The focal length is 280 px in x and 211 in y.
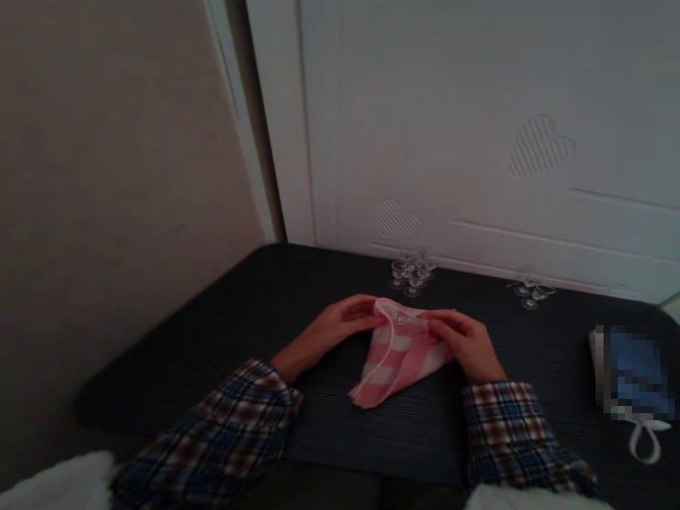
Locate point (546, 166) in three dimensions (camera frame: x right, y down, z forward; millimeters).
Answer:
(267, -157, 316)

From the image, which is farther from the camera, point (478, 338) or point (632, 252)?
point (632, 252)

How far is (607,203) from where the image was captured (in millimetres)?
318

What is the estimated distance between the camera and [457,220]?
0.433 meters

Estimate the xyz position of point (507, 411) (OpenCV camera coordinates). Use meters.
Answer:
(0.155, 0.199, 0.236)

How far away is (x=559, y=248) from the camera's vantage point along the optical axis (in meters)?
0.384

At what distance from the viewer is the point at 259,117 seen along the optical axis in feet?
1.359

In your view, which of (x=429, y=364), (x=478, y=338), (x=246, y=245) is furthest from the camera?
(x=246, y=245)

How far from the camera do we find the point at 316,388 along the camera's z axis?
1.122ft

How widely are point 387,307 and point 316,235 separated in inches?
10.58

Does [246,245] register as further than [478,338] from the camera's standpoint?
Yes

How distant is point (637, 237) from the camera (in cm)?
32.9

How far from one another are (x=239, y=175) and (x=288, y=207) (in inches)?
3.86

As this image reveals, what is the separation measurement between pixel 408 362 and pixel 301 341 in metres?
0.130

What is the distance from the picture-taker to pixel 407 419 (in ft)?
0.973

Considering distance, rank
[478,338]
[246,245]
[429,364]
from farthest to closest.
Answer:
1. [246,245]
2. [429,364]
3. [478,338]

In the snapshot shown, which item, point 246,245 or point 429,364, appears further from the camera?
point 246,245

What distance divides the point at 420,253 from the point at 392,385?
0.914 ft

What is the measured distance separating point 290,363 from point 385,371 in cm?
10.4

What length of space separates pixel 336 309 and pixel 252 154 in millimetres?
321

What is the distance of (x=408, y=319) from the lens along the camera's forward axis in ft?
1.135

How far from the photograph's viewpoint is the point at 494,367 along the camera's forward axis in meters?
0.268

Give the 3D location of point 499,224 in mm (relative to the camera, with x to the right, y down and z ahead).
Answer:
(249, -66, 403)
